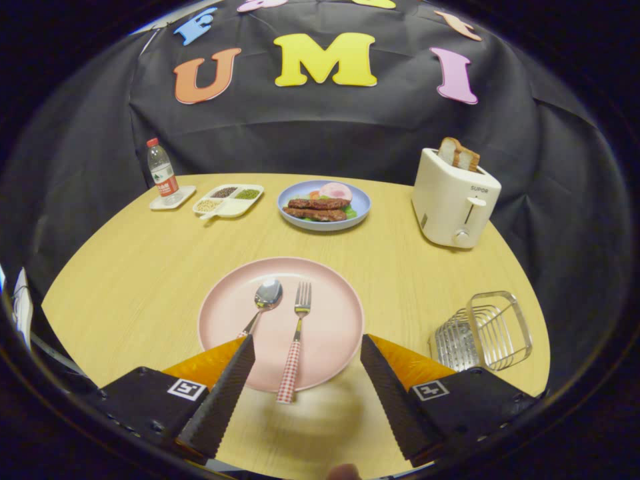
Query: What's the front-to-back distance from the pink plate at pixel 337,293 to the white divided dish at pixel 229,199, relative to the camera? I need it in metres. Tell me briefly.
Result: Approximately 0.196 metres.
Query: hey which is further back, the fork at pixel 295,343 or the metal spoon at pixel 267,296
Tell me briefly.
Result: Probably the metal spoon.
Query: Estimate depth: the point at 141,211. I need it in metres. Tell me briefly.
Result: Somewhere near 0.479 metres.
Query: How far away does the white toaster at pixel 455,198 sit from the point where this was shot? I need it in metres. Tell me briefly.
Result: Depth: 0.305 metres.
Query: Could you estimate how far the point at 173,343 is from the camera? I need it in metres. Tell me briefly.
Result: The point at 173,343 sits about 0.201 metres away.
Query: Checking: how far is the point at 412,283 from my camera right now? I need it in metres. Tell me briefly.
Result: 0.310 metres.
Query: Between the white toaster at pixel 455,198 and the metal spoon at pixel 267,296, how far is it? I need it in metres. Tell me briefly.
Result: Estimated: 0.341 metres.
